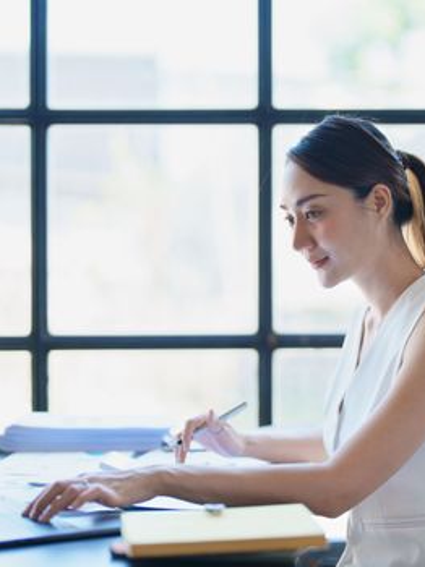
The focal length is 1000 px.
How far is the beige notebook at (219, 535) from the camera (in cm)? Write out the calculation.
Edge pixels: (121, 536), (321, 527)
True span ≈ 23.2 cm
Apparent span = sqrt((321 - 121)^2 + (536 - 527)^2) = 200 px
Distance = focal length * true span / apparent span = 1000 * 23.2 / 200 = 116.0 cm
